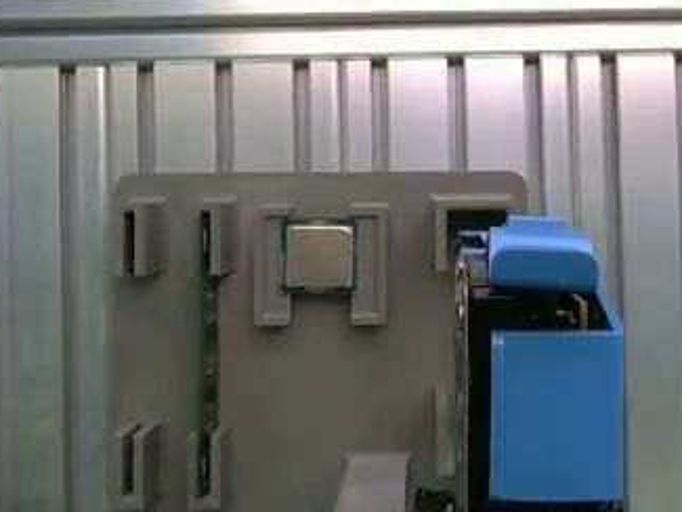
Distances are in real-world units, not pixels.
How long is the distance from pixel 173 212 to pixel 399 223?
113 millimetres

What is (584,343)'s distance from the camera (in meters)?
0.12

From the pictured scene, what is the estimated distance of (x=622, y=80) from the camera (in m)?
0.41

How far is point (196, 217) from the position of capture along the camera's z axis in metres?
0.41

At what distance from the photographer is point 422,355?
16.59 inches

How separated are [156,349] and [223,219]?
0.08 meters

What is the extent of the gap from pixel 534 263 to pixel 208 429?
1.054 feet

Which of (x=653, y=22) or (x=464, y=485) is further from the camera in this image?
(x=653, y=22)

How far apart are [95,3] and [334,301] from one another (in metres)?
0.19

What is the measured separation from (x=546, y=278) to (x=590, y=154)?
30.8cm

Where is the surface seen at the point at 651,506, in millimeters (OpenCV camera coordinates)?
(160, 130, 422)

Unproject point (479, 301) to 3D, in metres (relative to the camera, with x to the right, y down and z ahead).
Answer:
(0.022, 0.007, 0.130)

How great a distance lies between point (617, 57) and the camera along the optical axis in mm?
409

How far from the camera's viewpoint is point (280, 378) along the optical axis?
1.409 ft

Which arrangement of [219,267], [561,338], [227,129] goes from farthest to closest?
[227,129]
[219,267]
[561,338]

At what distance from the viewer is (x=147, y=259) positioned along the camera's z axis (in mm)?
414

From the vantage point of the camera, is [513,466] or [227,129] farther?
[227,129]

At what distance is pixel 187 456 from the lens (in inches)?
17.22

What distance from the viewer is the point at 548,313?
128 millimetres

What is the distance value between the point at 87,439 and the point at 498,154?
0.25 metres

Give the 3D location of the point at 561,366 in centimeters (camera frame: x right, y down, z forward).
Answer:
(3.2, 1.6, 11.8)

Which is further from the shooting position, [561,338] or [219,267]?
[219,267]

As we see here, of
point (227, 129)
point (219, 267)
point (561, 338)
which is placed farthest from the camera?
point (227, 129)
